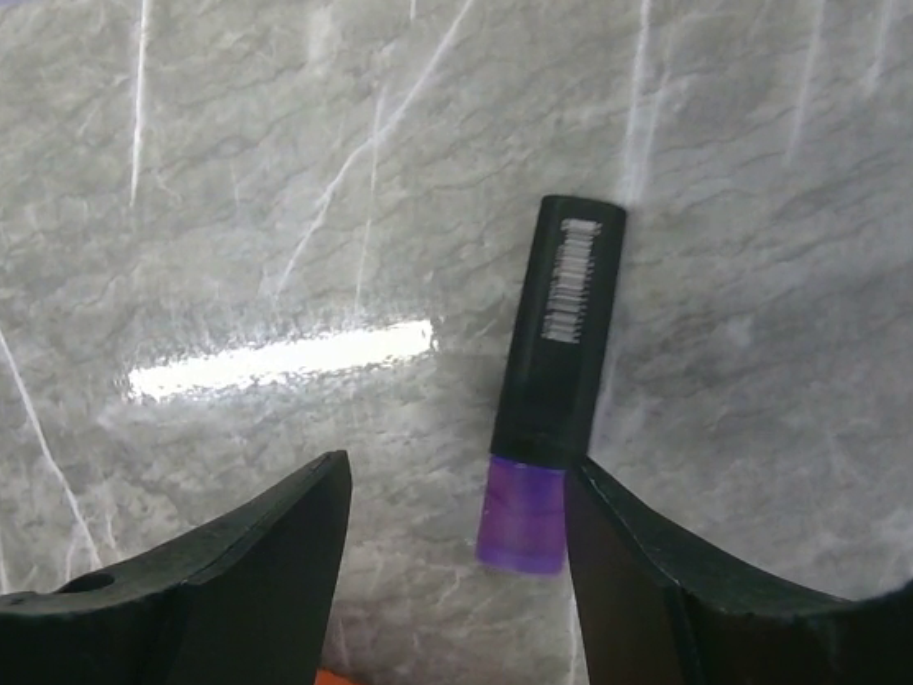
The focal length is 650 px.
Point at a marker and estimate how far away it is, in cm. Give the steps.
Location: (541, 434)
Edges: (515, 571), (587, 200)
Apparent size = sqrt((587 - 515)**2 + (571 - 200)**2) = 378 px
Real size ~ 10.5 cm
Distance = focal length * real size / apparent size = 650 * 10.5 / 378 = 18.1 cm
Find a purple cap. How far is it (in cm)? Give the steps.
Location: (523, 516)
Edges: (517, 570), (534, 468)
Apparent size = sqrt((534 - 517)**2 + (570 - 468)**2) = 103 px
Real size ~ 3.0 cm
Distance = focal length * real size / apparent size = 650 * 3.0 / 103 = 18.9 cm
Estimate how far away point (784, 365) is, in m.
0.183
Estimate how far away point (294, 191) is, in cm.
19.1
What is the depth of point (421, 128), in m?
0.184
